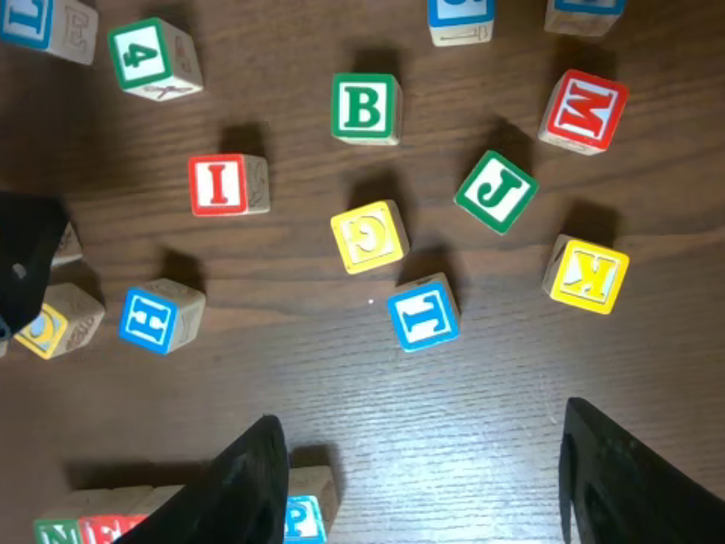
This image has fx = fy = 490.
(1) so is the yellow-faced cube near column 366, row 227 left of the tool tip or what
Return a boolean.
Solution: true
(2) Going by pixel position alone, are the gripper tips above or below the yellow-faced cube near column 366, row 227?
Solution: The gripper tips appear below the yellow-faced cube near column 366, row 227 in the frame.
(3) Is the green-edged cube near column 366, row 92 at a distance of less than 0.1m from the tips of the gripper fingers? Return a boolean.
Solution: false
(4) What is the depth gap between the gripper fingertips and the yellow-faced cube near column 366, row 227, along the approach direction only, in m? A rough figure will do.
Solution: Around 0.16m to go.
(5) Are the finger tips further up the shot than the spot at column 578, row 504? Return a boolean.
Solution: True.
